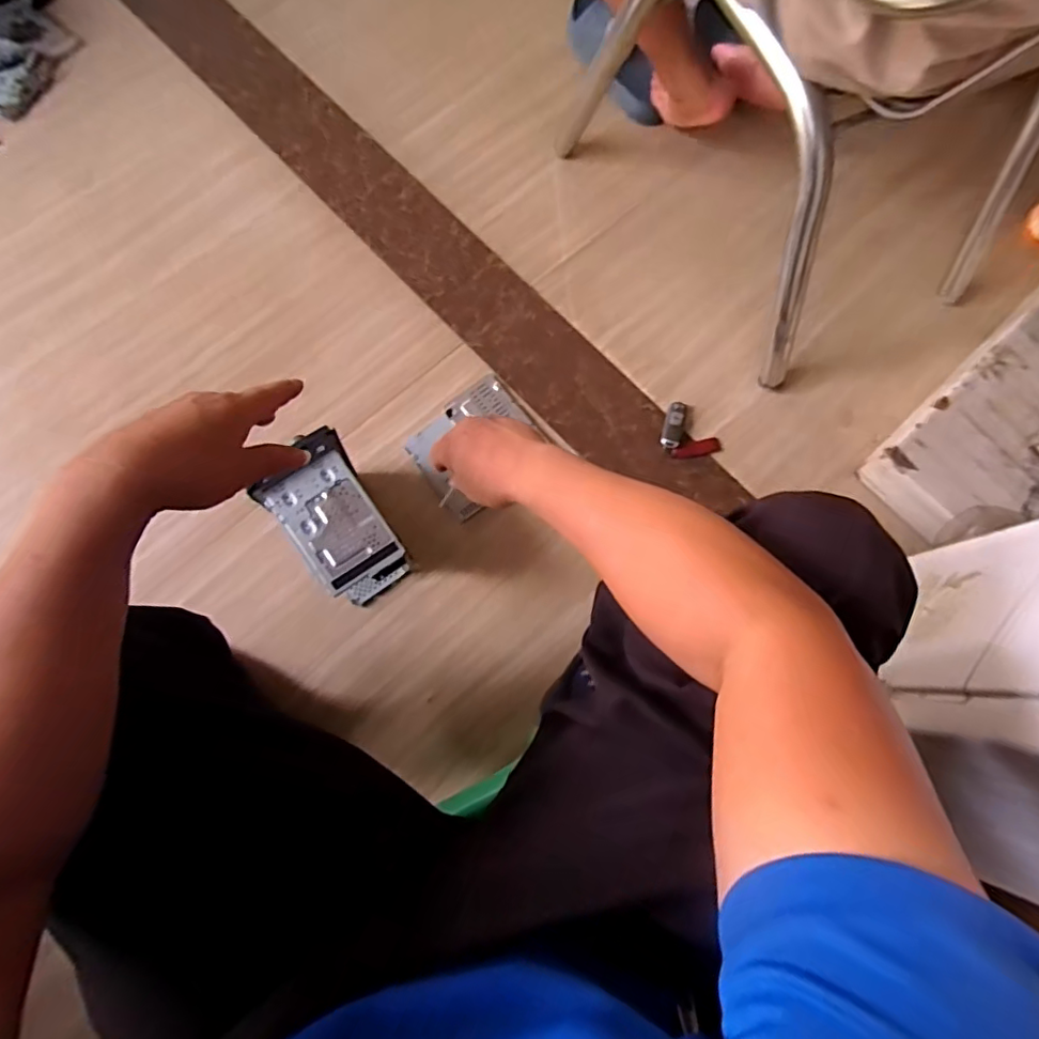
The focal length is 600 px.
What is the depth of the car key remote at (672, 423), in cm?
90.6
